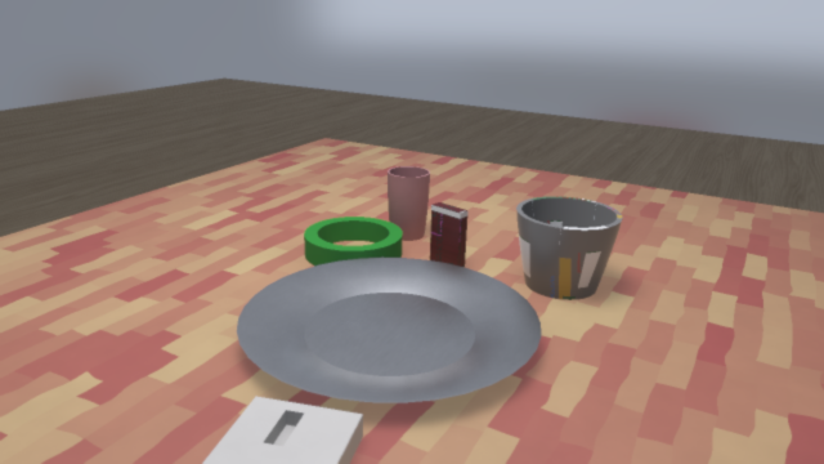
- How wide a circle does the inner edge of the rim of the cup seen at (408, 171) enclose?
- 4.4 cm
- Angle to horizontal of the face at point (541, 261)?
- 79 deg
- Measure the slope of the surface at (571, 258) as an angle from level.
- 79 deg
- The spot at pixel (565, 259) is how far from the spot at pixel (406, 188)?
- 20.7 cm
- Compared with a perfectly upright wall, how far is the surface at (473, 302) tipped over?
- 73 deg
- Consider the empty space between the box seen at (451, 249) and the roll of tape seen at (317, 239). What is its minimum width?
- 3.0 cm
